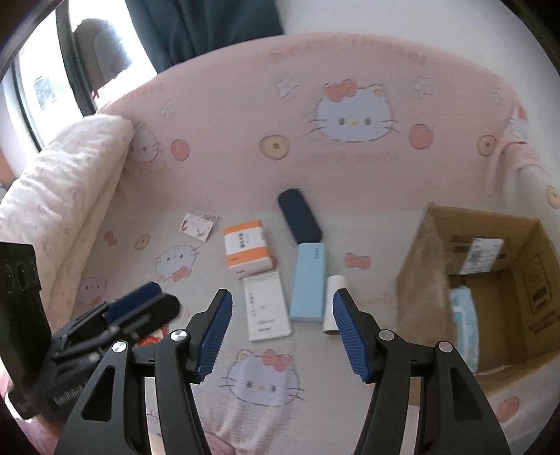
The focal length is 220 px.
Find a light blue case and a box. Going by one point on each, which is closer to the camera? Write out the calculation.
Light blue case: pixel (308, 297), depth ≈ 36.4 cm
Box: pixel (247, 256), depth ≈ 41.4 cm
Depths: 36.4 < 41.4
Closer to the camera: light blue case
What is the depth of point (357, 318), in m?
0.089
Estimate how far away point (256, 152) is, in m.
0.488
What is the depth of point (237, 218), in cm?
54.8
